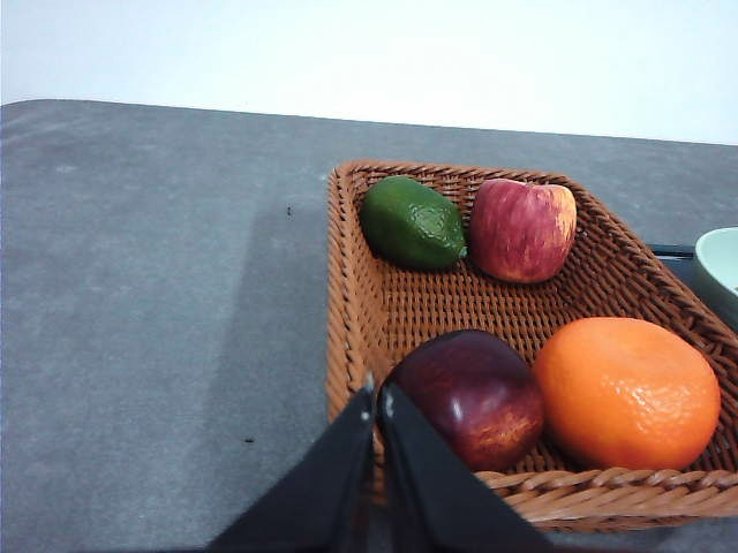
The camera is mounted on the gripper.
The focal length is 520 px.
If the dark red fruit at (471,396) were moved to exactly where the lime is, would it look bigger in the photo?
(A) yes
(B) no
B
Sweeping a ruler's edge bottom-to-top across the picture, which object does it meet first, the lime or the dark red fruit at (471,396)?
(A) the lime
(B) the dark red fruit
B
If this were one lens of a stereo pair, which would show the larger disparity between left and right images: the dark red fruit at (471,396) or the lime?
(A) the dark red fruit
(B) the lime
A
